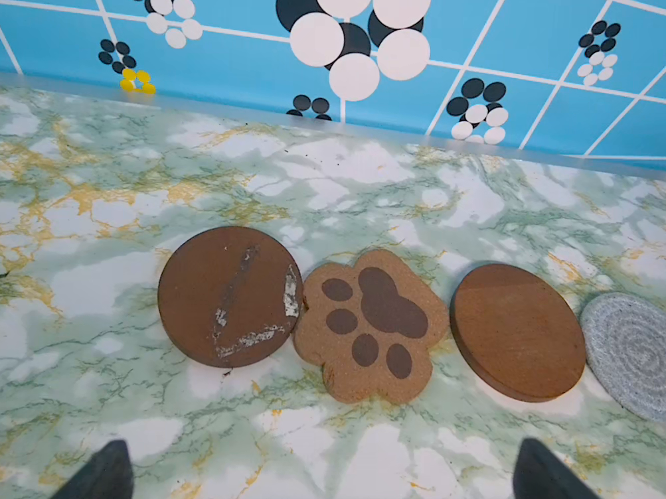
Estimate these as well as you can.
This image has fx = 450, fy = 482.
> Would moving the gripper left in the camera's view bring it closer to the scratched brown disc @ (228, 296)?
yes
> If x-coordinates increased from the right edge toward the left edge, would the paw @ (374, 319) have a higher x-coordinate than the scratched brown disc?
no
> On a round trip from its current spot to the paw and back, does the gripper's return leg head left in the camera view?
yes
